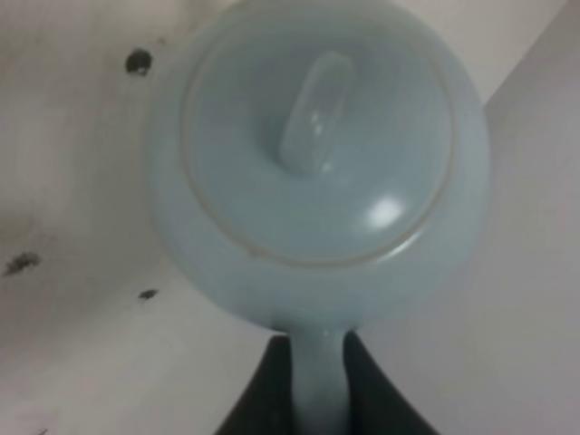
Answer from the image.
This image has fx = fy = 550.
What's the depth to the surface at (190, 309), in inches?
11.6 in
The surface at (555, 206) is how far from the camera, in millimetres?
423 mm
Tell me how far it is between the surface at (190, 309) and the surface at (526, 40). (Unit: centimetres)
30.8 cm
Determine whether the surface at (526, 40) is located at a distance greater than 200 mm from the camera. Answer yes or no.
yes
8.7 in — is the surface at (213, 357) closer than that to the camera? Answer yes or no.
no
